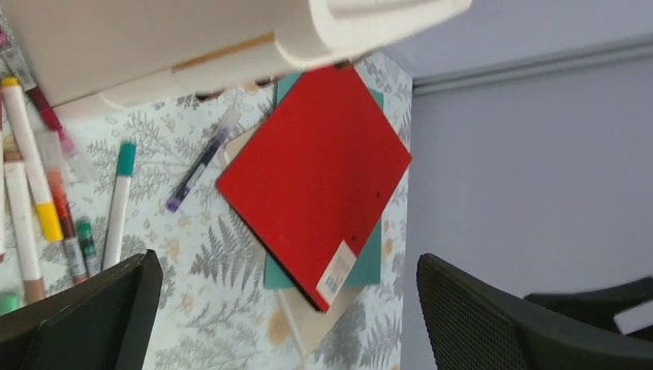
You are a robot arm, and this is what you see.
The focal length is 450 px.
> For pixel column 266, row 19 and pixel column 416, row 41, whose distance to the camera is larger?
Pixel column 416, row 41.
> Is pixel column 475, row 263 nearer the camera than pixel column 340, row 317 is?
No.
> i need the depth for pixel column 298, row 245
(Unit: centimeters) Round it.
55 centimetres.
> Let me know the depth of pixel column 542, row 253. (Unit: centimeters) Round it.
82 centimetres.
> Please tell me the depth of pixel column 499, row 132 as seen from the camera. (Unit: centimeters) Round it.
89 centimetres.
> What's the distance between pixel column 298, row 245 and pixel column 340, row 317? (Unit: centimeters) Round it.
18 centimetres.
